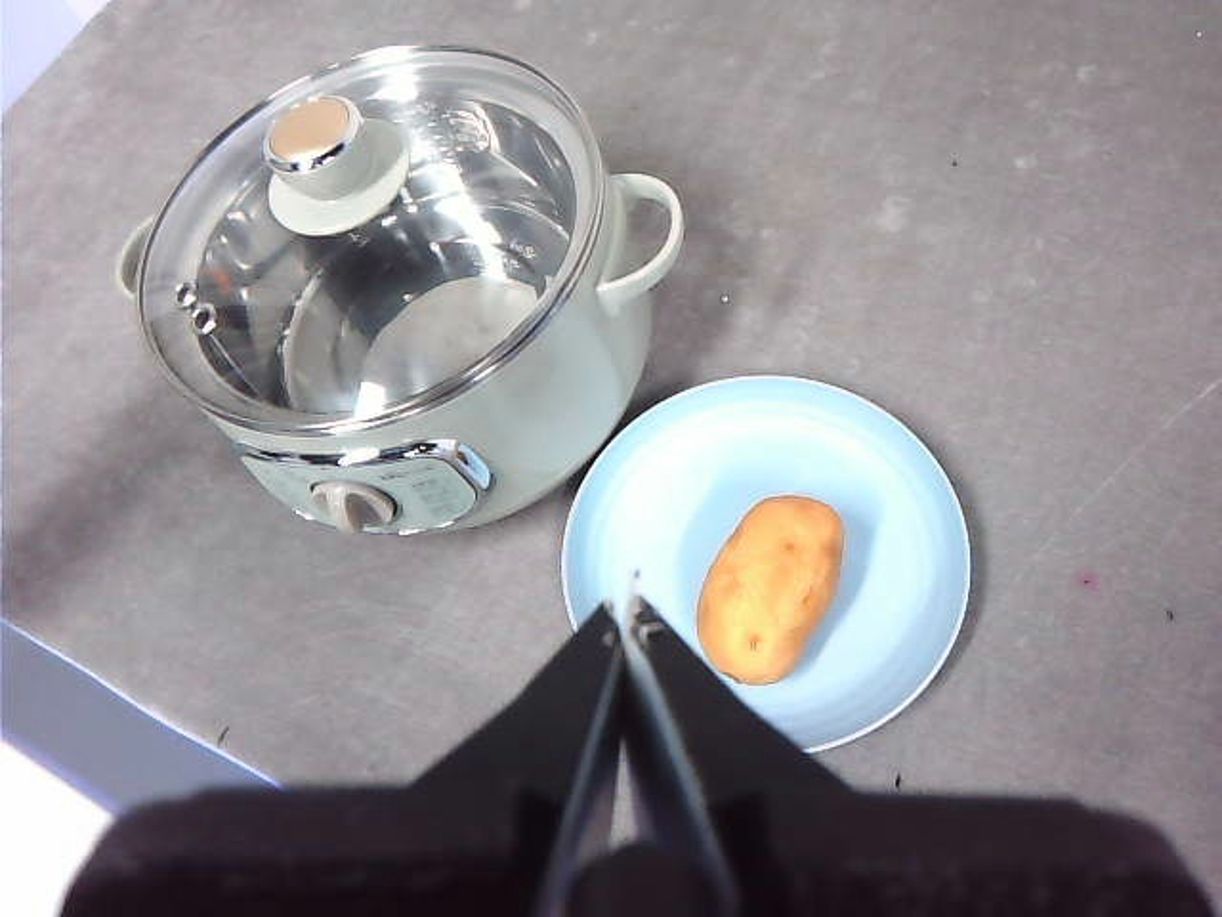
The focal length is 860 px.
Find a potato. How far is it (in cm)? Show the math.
Pixel: (770, 587)
Edge pixels: (719, 556), (822, 617)
Apparent span = √((822 - 719)² + (617 - 556)²) = 120 px
Actual span ≈ 5.4 cm
Distance = focal length · actual span / apparent span = 860 · 5.4 / 120 = 38.7 cm
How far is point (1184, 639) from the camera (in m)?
0.397
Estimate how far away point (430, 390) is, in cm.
37.9
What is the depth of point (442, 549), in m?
0.493
